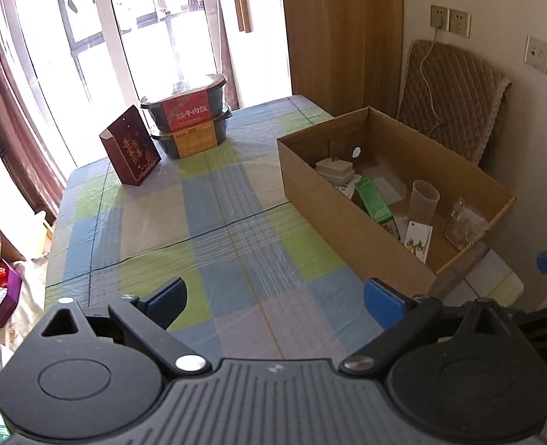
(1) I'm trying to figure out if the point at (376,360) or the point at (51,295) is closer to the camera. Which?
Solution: point at (376,360)
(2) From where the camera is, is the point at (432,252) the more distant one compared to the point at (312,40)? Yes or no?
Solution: no
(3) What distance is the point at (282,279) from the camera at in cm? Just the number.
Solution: 42.6
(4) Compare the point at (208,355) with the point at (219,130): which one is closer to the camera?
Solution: point at (208,355)
